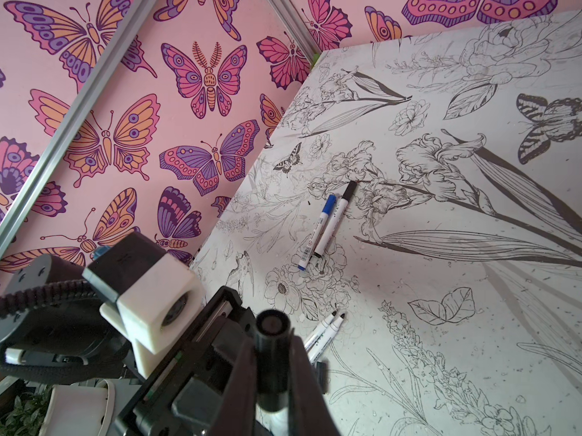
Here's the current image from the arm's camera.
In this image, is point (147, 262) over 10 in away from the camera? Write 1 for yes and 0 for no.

0

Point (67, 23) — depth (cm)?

Roughly 43.4 cm

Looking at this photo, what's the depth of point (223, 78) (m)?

Roughly 0.627 m

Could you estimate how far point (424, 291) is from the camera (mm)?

Roughly 317 mm

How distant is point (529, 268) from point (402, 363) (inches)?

Roughly 6.3 in

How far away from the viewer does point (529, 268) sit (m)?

Roughly 0.270 m

